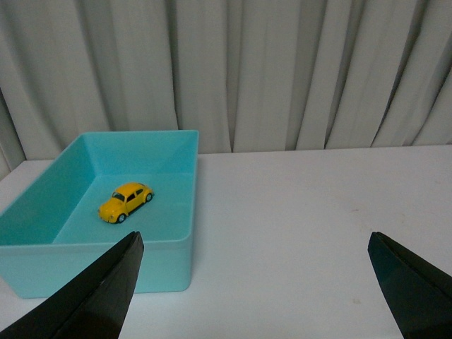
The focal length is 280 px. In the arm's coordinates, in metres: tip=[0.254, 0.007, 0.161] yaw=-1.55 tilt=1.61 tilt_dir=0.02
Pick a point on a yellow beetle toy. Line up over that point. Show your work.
Yellow beetle toy: pixel (125, 201)
Where the gripper would land: below the image
Offset right in the image ≈ -0.168 m
Offset up in the image ≈ 0.303 m
Image right, in the arm's axes = (cos(yaw), sin(yaw)) = (cos(-1.55), sin(-1.55)) = (0.021, -1.000)
Image up, in the arm's axes = (-sin(yaw), cos(yaw)) = (1.000, 0.021)
Move = offset right × image right + offset up × image up = -0.168 × (0.021, -1.000) + 0.303 × (1.000, 0.021) = (0.299, 0.174) m
New position = tip + move = (0.254, 0.007) + (0.299, 0.174) = (0.553, 0.181) m
Length of the move = √(0.299² + 0.174²) = 0.346 m
Lined up already (within 0.02 m)? 0.346 ≥ 0.02, so no
